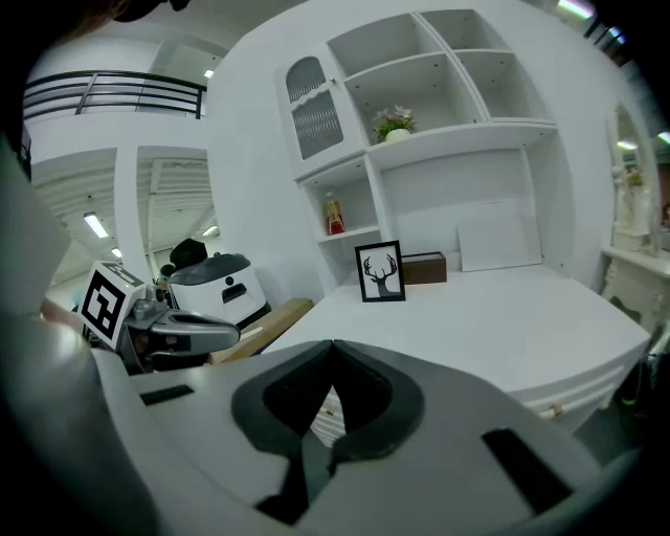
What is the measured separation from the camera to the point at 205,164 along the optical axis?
174.6cm

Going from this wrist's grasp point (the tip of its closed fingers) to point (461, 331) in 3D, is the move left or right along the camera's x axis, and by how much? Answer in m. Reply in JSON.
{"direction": "right", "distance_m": 0.294}

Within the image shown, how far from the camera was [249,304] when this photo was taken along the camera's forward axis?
92.5 centimetres

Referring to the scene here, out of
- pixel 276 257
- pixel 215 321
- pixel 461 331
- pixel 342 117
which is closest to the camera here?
pixel 215 321

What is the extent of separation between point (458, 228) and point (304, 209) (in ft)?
2.174

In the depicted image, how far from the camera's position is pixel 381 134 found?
52.4 centimetres

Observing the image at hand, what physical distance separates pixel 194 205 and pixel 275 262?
3087 mm

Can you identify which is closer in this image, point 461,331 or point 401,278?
point 461,331

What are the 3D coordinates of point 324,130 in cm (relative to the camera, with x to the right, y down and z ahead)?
(-4.0, -48.6, 47.4)

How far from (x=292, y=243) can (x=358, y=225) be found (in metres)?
0.456

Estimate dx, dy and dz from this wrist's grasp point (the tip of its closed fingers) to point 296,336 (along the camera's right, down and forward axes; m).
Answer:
(-0.106, 0.160, 0.331)

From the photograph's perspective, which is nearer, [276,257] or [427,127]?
[427,127]

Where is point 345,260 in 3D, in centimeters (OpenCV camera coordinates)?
(5.9, -2.3, 85.8)

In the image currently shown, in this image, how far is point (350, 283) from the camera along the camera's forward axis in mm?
767

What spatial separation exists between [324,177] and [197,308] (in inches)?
36.27

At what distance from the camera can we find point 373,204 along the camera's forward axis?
71.0 centimetres

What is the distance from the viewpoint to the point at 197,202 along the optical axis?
252.0 cm

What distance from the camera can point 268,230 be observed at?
3.531 feet

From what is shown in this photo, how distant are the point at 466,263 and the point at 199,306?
1326 mm

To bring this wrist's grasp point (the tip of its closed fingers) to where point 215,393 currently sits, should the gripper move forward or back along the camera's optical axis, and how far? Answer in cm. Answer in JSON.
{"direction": "back", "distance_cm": 6.7}

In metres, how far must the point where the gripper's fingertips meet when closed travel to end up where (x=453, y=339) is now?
0.330

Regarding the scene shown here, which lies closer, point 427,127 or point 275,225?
point 427,127

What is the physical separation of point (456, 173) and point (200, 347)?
90.1 centimetres

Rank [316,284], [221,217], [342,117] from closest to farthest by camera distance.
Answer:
1. [342,117]
2. [316,284]
3. [221,217]

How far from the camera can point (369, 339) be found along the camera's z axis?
360 millimetres

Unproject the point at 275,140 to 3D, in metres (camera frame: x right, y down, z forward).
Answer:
(-0.388, -0.809, 0.848)

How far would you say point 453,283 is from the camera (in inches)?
20.26
